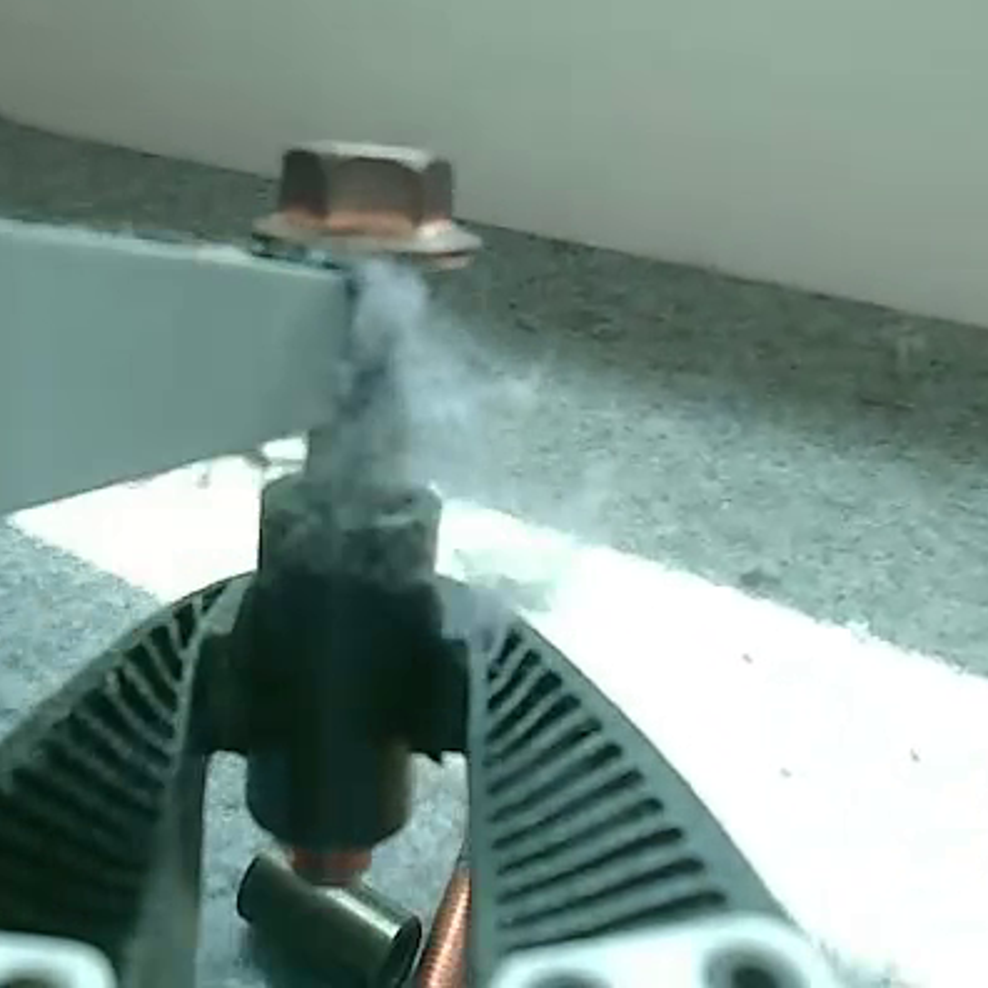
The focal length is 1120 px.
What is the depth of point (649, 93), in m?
0.45
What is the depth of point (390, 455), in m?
0.11
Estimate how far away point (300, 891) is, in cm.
22.1
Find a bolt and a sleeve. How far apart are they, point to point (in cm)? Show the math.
Bolt: pixel (363, 198), depth ≈ 10.9 cm
Sleeve: pixel (333, 550), depth ≈ 10.9 cm
Offset across the image ≈ 3.4 cm
Depth offset = 10.9 - 10.9 = 0.0 cm
Distance = sqrt(offset across the image^2 + depth offset^2) = sqrt(3.4^2 + 0.0^2) = 3.4 cm
